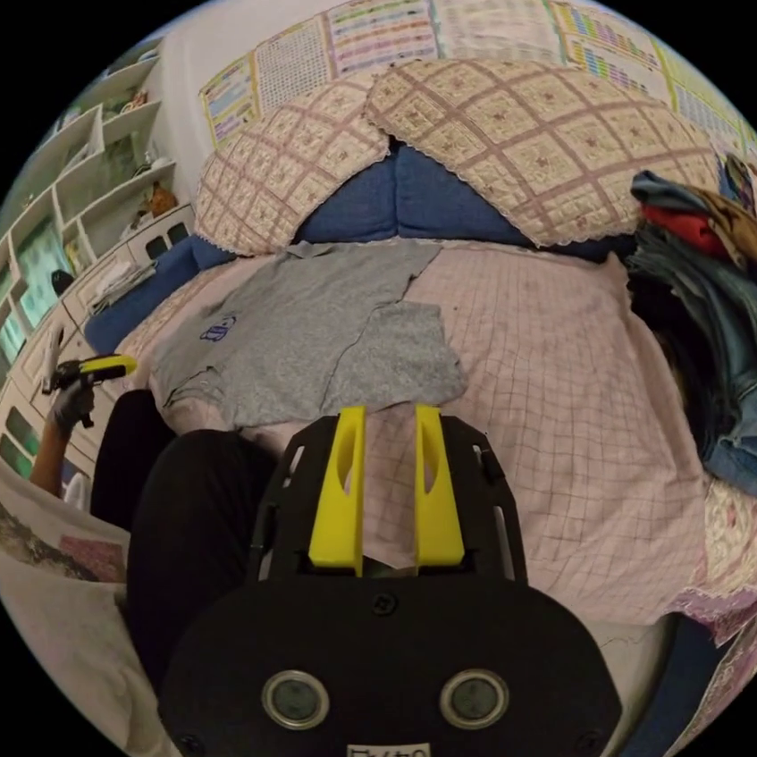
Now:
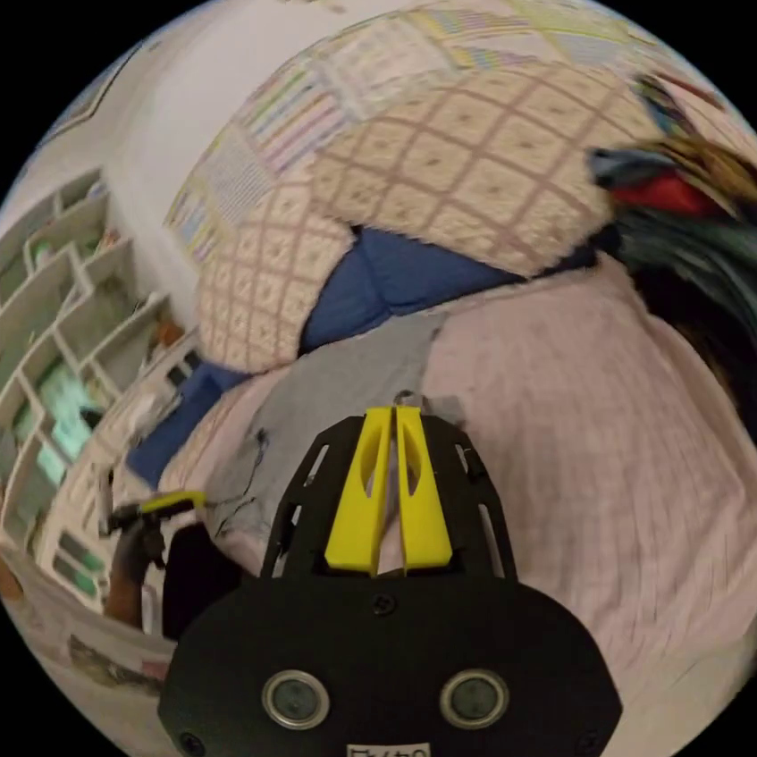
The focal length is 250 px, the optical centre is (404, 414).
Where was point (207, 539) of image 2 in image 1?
[153, 407]
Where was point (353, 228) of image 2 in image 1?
[393, 142]
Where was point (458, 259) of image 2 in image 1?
[483, 205]
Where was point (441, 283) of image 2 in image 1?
[456, 220]
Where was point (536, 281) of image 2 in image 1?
[543, 253]
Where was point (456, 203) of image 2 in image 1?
[502, 157]
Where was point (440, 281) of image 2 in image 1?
[456, 217]
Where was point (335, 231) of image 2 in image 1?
[375, 139]
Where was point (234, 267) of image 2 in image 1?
[258, 145]
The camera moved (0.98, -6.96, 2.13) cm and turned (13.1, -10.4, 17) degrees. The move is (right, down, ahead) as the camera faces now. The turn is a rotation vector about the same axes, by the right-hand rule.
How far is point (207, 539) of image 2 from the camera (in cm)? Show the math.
Same point in image 1: (153, 407)
Lens distortion: too large to triangulate
Depth: about 45.3 cm
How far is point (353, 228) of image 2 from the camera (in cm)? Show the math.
Same point in image 1: (393, 142)
Lens distortion: too large to triangulate
Depth: about 64.7 cm
